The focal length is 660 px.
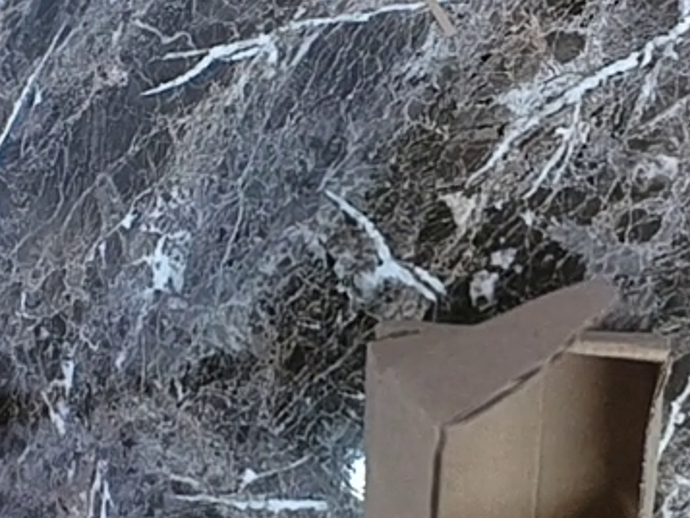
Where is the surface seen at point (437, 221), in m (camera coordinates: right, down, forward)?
(0.040, -0.016, 0.283)

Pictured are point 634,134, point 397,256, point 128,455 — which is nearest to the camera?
point 634,134

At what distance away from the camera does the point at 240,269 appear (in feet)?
1.032

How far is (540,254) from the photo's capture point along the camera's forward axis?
0.267 m

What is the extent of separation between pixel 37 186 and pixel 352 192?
7.85 inches

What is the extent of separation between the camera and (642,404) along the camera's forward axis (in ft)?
0.802

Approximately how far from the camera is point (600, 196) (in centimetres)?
25.9

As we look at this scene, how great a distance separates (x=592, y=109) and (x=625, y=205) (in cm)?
4.4

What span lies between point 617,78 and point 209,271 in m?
0.209

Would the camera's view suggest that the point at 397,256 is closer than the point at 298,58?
Yes

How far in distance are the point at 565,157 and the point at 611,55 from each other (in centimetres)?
5.0

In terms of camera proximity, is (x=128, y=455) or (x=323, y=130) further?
(x=128, y=455)

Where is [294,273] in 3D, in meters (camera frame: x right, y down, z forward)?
(-0.023, 0.007, 0.305)

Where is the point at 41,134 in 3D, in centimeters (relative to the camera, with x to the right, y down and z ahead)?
(-18.3, -7.4, 36.8)

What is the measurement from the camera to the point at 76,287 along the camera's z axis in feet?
1.151

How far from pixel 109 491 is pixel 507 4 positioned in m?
0.322

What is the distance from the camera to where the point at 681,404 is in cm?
24.3

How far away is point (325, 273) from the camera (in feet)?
0.982

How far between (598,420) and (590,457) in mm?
16

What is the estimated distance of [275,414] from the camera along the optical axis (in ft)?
1.000

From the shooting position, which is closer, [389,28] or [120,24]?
[389,28]

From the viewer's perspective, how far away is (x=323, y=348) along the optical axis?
0.976ft

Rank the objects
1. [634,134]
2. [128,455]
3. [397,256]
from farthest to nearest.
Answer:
[128,455] > [397,256] > [634,134]
